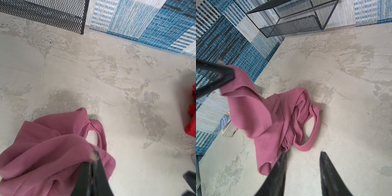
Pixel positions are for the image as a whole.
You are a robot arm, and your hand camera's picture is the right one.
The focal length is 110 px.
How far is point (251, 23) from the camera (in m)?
0.56
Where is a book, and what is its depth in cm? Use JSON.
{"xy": [225, 118], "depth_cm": 46.7}
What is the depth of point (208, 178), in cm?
38.9
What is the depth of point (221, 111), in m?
0.56
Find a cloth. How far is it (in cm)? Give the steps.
Pixel: (277, 118)
Endpoints: (234, 126), (304, 88)
Size in pixels = sqrt((304 - 234)**2 + (126 - 88)**2) = 80 px
Actual size ~ 16.4 cm
Distance from the camera = focal length * actual size / size in pixels = 110 * 16.4 / 80 = 22.5 cm
